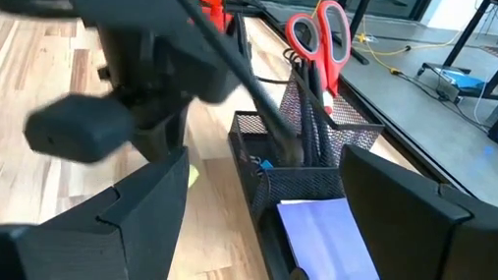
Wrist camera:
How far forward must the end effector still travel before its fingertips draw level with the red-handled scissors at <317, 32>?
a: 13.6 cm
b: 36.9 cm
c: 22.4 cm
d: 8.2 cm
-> c: 22.4 cm
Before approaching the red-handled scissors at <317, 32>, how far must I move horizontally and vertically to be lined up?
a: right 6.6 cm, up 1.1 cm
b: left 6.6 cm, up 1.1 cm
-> a: right 6.6 cm, up 1.1 cm
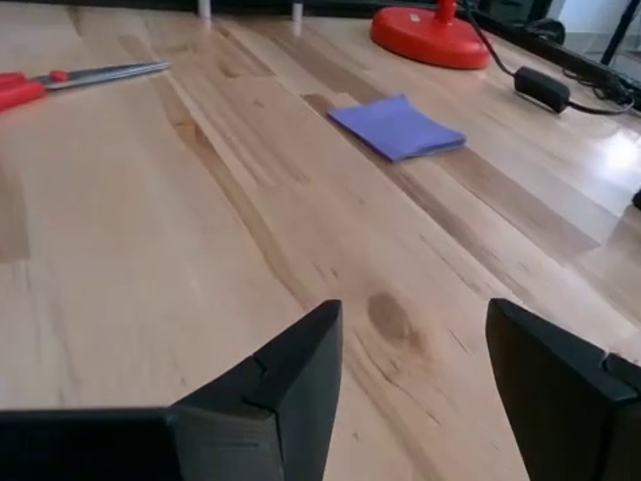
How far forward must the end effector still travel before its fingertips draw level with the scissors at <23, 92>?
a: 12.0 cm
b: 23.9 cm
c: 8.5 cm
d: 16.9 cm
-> d: 16.9 cm
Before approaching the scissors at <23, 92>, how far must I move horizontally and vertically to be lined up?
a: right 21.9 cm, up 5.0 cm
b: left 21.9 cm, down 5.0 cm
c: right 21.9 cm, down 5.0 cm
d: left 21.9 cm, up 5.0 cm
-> d: left 21.9 cm, up 5.0 cm
